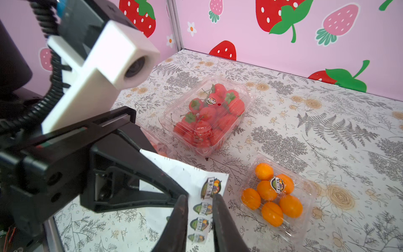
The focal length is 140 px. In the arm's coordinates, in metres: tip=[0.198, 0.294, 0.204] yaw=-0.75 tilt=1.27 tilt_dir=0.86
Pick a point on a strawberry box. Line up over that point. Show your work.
Strawberry box: pixel (209, 117)
Where the gripper would land: (206, 224)
Error right in the image ~ 0.008 m
Error up in the image ~ 0.213 m
Image right, in the arm's axes = (cos(yaw), sin(yaw)) = (cos(-0.75), sin(-0.75)) = (0.732, -0.682)
Image up, in the arm's axes = (-sin(yaw), cos(yaw)) = (0.682, 0.732)
Move = error right * image right + error up * image up = 0.008 * (0.732, -0.682) + 0.213 * (0.682, 0.732) = (0.151, 0.150) m
Target = tip + move = (0.198, 0.294) + (0.151, 0.150) = (0.349, 0.444) m
Length of the move = sqrt(0.151**2 + 0.150**2) = 0.213 m
Lined up already (within 0.02 m)? 0.213 >= 0.02, so no
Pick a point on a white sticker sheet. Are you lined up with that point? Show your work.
White sticker sheet: pixel (185, 176)
Where the gripper would land: (206, 224)
Error right in the image ~ -0.011 m
Error up in the image ~ 0.018 m
Image right, in the arm's axes = (cos(yaw), sin(yaw)) = (cos(-0.75), sin(-0.75)) = (0.732, -0.682)
Image up, in the arm's axes = (-sin(yaw), cos(yaw)) = (0.682, 0.732)
Move = error right * image right + error up * image up = -0.011 * (0.732, -0.682) + 0.018 * (0.682, 0.732) = (0.004, 0.021) m
Target = tip + move = (0.198, 0.294) + (0.004, 0.021) = (0.202, 0.315) m
Length of the move = sqrt(0.004**2 + 0.021**2) = 0.021 m
Lined up (within 0.02 m)? 0.021 >= 0.02, so no
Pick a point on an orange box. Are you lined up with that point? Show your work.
Orange box: pixel (275, 196)
Where the gripper would land: (206, 224)
Error right in the image ~ 0.109 m
Error up in the image ~ 0.059 m
Image right, in the arm's axes = (cos(yaw), sin(yaw)) = (cos(-0.75), sin(-0.75)) = (0.732, -0.682)
Image up, in the arm's axes = (-sin(yaw), cos(yaw)) = (0.682, 0.732)
Move = error right * image right + error up * image up = 0.109 * (0.732, -0.682) + 0.059 * (0.682, 0.732) = (0.120, -0.031) m
Target = tip + move = (0.198, 0.294) + (0.120, -0.031) = (0.318, 0.263) m
Length of the move = sqrt(0.120**2 + (-0.031)**2) = 0.124 m
Lined up (within 0.02 m)? 0.124 >= 0.02, so no
